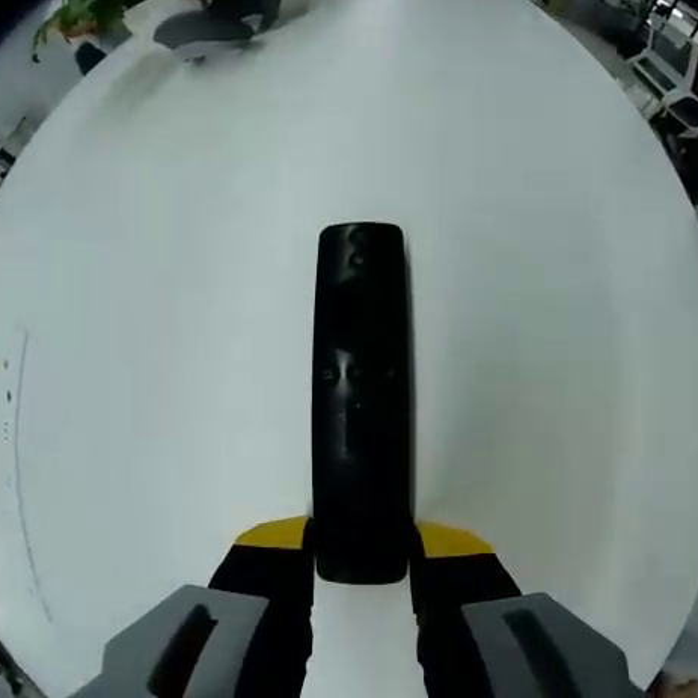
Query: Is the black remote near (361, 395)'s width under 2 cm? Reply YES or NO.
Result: NO
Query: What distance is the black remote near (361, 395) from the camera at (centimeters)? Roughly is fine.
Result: 12 cm
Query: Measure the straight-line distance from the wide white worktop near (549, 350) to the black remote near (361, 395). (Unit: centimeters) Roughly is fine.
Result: 9 cm
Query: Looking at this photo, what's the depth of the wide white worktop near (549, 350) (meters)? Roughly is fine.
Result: 0.13 m
